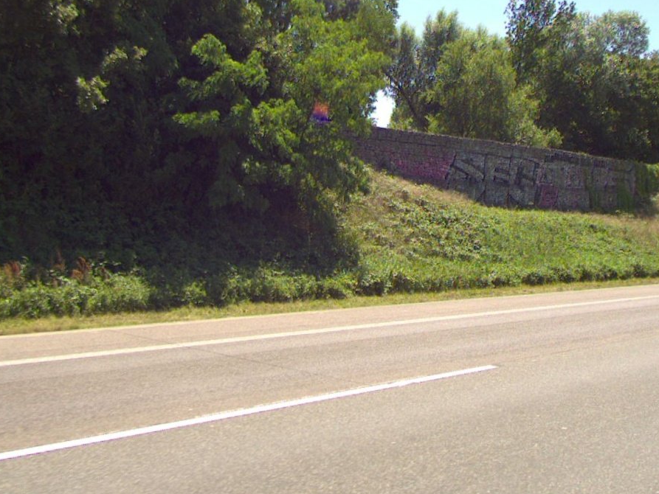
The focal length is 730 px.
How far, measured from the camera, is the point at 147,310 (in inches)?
583

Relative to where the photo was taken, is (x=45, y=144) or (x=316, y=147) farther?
(x=316, y=147)

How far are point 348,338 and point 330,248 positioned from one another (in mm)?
11260

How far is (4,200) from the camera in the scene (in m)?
16.7

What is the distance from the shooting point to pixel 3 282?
14.0m

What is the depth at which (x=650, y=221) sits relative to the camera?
3941cm

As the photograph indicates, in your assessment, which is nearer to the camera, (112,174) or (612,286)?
(112,174)

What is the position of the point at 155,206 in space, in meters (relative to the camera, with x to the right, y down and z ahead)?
(-4.61, -1.04, 19.13)

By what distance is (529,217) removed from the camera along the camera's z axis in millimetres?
32404

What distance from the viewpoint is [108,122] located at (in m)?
18.4

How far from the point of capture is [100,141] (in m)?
17.7

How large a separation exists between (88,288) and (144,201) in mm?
5280

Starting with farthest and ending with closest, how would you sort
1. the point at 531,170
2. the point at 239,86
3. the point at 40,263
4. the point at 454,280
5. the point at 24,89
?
the point at 531,170 > the point at 454,280 > the point at 239,86 > the point at 24,89 > the point at 40,263

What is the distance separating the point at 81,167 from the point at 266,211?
5713mm

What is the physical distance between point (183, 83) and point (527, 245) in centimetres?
1503

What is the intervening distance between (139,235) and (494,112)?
25.2 meters

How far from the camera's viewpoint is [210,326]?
12.3 m

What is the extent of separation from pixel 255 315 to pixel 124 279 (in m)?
3.75

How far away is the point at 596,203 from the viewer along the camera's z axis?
136ft

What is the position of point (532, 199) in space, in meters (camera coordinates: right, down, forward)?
(9.83, -2.25, 36.08)

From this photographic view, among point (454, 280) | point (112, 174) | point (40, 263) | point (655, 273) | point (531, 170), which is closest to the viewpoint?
point (40, 263)

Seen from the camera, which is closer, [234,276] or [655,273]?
[234,276]

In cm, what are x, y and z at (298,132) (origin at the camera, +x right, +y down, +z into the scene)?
(-104, -366, 2419)
